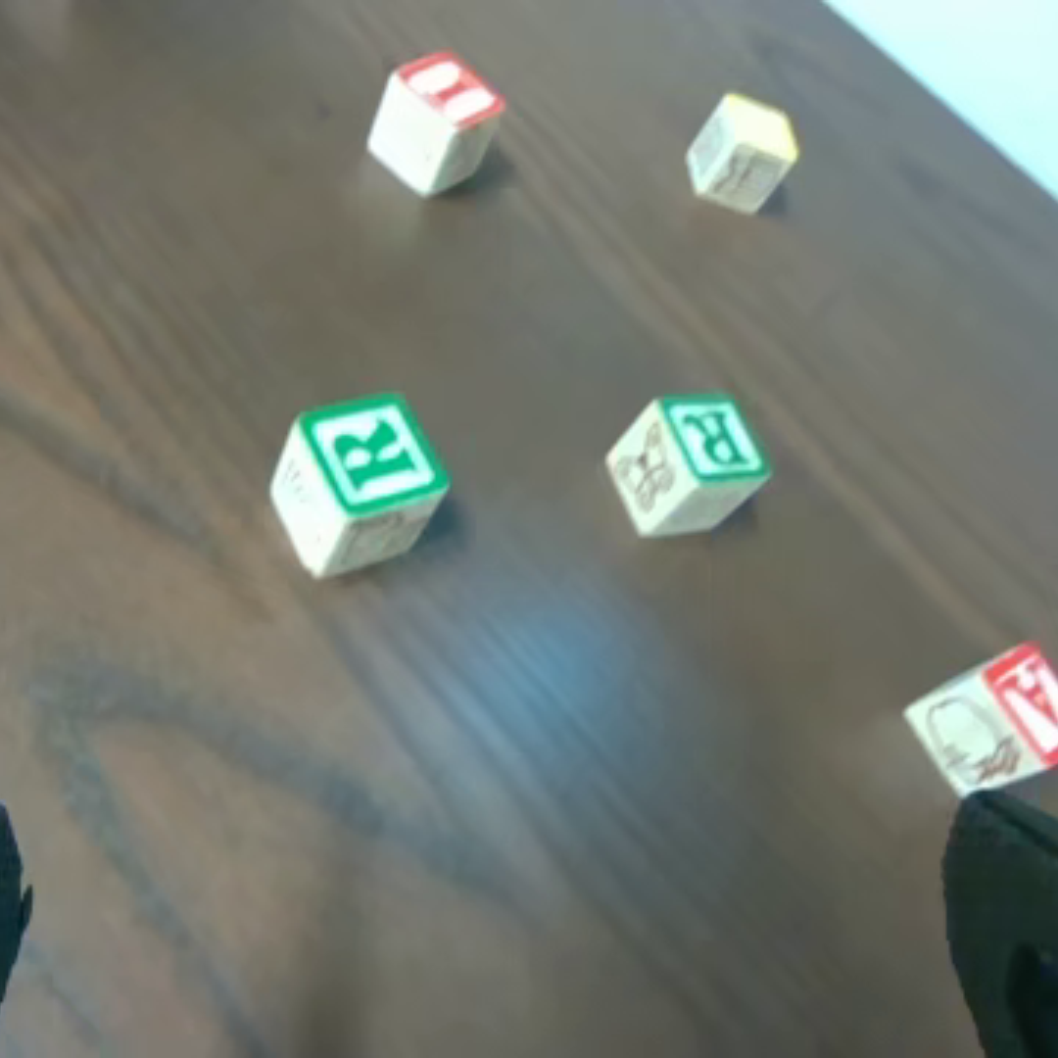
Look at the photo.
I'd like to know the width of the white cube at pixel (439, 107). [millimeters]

Roughly 39mm.

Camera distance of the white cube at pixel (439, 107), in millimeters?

Roughly 305mm.

